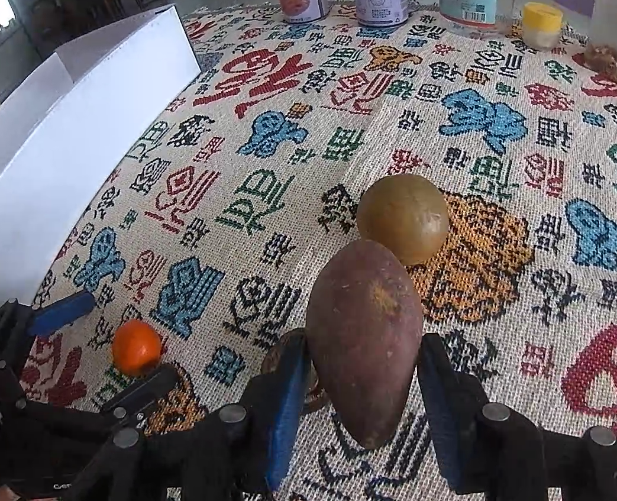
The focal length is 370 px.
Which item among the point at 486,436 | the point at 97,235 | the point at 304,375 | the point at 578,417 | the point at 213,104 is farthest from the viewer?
the point at 213,104

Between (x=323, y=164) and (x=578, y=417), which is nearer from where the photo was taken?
(x=578, y=417)

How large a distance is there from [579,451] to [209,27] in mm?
658

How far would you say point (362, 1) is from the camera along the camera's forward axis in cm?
35.2

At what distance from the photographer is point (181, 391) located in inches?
7.63

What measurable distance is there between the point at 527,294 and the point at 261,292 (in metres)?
0.153

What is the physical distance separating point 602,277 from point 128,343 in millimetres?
280

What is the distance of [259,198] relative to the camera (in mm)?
259

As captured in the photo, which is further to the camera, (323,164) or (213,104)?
(213,104)

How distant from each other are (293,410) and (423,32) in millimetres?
416

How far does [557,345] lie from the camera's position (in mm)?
153

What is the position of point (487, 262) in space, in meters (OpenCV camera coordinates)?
(0.100, 0.007, 0.188)

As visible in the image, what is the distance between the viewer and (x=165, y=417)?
18.7cm

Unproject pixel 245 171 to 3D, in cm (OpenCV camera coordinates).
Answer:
(-5.0, -6.2, 27.9)

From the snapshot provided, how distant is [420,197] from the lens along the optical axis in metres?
0.175

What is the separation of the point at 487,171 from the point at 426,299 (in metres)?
0.106

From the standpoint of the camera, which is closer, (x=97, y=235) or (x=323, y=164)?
(x=323, y=164)

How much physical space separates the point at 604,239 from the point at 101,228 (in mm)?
391

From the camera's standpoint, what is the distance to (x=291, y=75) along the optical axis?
346mm

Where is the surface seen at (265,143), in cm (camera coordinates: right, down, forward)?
(-3.7, -8.8, 29.2)

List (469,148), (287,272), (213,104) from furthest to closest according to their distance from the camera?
(213,104), (469,148), (287,272)

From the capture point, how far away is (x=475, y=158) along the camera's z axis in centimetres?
23.2

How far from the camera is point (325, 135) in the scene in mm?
279
